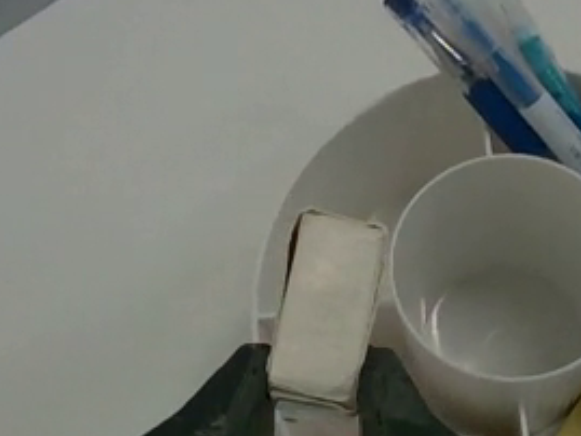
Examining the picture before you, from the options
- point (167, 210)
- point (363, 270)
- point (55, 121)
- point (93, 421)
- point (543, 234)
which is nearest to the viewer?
point (363, 270)

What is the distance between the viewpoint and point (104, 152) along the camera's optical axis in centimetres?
39.4

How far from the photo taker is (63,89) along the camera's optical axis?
16.24 inches

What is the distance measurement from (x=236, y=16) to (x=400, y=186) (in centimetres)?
16.7

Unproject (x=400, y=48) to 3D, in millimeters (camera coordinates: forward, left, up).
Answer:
(379, -49, 75)

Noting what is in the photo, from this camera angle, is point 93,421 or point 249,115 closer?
point 93,421

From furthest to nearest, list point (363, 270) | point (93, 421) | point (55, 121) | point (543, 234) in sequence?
point (55, 121) → point (93, 421) → point (543, 234) → point (363, 270)

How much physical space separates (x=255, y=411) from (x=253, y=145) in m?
0.271

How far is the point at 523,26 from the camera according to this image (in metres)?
0.241

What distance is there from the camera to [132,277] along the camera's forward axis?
36.6 centimetres

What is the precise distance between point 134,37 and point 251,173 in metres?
0.098

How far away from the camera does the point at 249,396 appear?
0.381ft

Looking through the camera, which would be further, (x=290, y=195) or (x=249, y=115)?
(x=249, y=115)

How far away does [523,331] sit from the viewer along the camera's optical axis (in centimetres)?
28.0

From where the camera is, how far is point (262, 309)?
0.249m

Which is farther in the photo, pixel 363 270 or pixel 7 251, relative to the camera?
pixel 7 251

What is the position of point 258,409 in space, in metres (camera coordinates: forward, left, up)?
(0.114, 0.004, -0.026)

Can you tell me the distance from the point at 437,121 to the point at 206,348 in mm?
143

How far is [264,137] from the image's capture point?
14.85 inches

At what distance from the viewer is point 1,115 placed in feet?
1.363

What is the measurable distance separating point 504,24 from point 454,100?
0.028 metres

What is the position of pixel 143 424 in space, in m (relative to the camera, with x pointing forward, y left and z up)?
(0.339, 0.059, -0.083)
